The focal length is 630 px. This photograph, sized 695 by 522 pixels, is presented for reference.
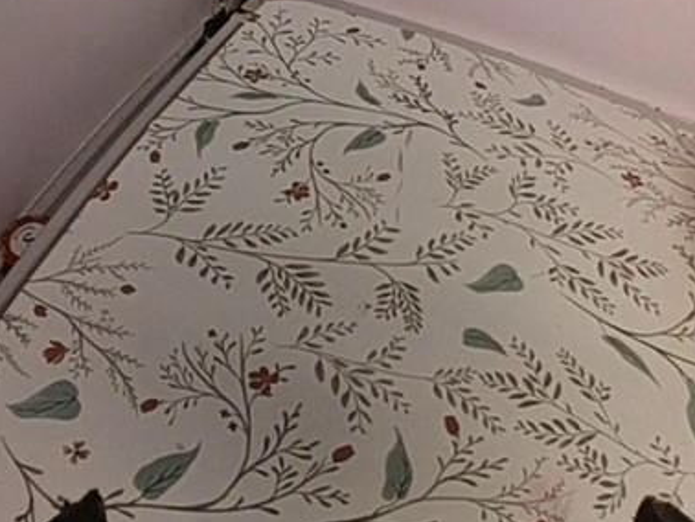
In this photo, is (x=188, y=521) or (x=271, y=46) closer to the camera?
(x=188, y=521)

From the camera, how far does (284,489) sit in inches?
9.57

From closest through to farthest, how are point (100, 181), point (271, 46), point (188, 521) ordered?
point (188, 521)
point (100, 181)
point (271, 46)

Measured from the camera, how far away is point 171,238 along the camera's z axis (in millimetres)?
311

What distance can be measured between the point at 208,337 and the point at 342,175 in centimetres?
12.6

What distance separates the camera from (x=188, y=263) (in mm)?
303

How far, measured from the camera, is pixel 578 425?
0.902 feet

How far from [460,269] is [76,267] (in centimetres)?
19.6

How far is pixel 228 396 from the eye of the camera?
26.5 centimetres

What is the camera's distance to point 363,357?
28.5cm

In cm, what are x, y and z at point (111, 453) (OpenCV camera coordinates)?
(-9.8, 8.0, 24.1)

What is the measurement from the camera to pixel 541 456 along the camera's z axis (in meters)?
0.264

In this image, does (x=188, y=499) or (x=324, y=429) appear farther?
(x=324, y=429)

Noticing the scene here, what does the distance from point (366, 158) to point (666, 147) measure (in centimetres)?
23.0

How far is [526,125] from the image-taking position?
403 mm

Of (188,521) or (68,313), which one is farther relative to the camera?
(68,313)

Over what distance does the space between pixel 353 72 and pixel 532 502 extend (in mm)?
294

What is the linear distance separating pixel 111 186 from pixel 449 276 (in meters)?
0.188

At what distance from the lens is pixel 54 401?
0.821 ft

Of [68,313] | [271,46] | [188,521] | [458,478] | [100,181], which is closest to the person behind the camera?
[188,521]

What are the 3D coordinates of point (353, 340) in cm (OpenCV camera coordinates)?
(0.3, 3.7, 28.9)

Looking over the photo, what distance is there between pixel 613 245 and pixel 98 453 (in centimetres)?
29.6

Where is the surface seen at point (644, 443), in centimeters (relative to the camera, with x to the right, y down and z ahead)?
(14.2, 9.0, 27.1)
